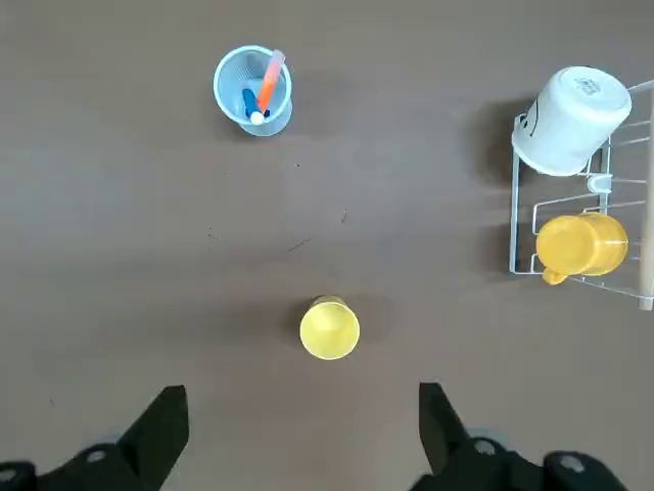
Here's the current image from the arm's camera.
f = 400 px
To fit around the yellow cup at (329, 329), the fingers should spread 3.0 in.
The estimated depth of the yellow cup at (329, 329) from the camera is 21.0 in.
